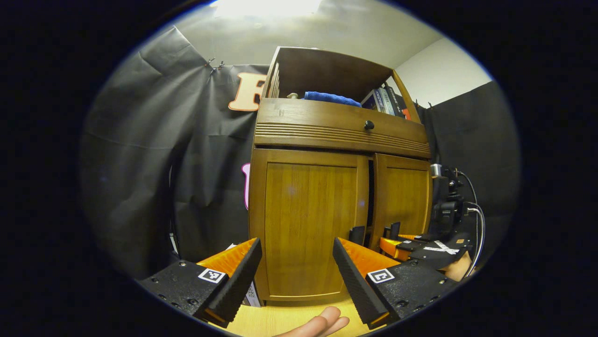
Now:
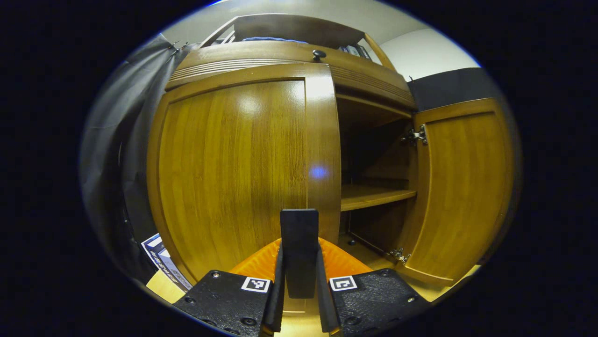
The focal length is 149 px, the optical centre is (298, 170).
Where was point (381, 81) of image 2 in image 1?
[409, 140]
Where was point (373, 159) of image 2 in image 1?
hidden
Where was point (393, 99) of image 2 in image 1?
[414, 154]
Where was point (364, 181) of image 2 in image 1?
hidden
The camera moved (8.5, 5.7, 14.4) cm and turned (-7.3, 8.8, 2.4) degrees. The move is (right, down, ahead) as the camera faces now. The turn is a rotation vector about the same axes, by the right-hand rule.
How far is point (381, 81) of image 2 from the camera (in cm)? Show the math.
In image 1: (409, 140)
Lens distortion: too large to triangulate
Estimated depth ≈ 22.9 cm
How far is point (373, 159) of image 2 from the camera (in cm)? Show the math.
In image 1: hidden, so can't triangulate
Estimated depth ≈ 45.7 cm
